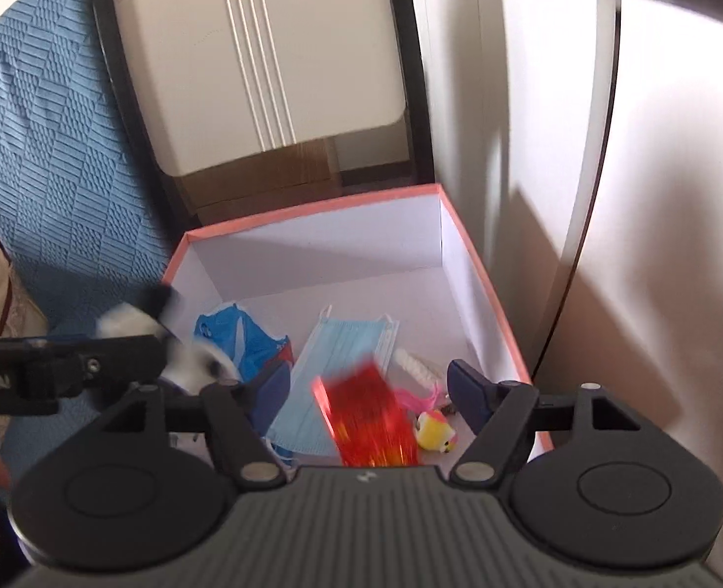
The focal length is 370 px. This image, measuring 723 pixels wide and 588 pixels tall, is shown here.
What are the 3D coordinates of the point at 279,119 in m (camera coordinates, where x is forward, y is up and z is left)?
(0.335, 0.176, 0.085)

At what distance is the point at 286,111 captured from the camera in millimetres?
331

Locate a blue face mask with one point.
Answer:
(343,348)

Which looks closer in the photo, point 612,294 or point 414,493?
point 414,493

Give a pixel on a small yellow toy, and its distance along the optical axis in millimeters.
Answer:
(435, 430), 258 millimeters

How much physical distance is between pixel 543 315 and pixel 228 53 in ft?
1.52

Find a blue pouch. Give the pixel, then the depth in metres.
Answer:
(240, 338), 0.330 metres

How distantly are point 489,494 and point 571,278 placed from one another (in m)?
0.36

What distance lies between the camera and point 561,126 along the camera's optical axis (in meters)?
0.29

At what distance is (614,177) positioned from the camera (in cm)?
23.4

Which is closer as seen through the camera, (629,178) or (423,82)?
(629,178)

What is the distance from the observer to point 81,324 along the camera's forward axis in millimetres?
490

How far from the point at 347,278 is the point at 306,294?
0.05 meters

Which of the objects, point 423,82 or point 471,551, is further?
point 423,82

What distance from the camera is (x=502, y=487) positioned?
5.4 cm

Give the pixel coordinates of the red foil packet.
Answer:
(368, 417)

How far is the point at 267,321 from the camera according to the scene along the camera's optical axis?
439mm

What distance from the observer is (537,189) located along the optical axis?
381 millimetres

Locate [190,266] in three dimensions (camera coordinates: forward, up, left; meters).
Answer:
(0.393, 0.031, 0.199)

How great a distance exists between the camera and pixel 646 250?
21.4cm

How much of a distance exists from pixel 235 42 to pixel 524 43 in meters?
0.31
